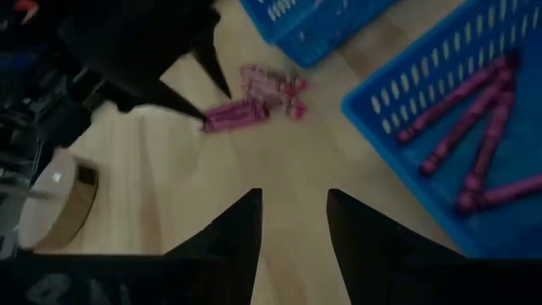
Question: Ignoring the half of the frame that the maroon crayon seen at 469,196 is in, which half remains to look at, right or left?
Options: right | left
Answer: left

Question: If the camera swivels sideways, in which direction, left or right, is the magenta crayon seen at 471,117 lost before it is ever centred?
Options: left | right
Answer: left

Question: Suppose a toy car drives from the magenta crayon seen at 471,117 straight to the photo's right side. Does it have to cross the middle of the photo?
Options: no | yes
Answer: no

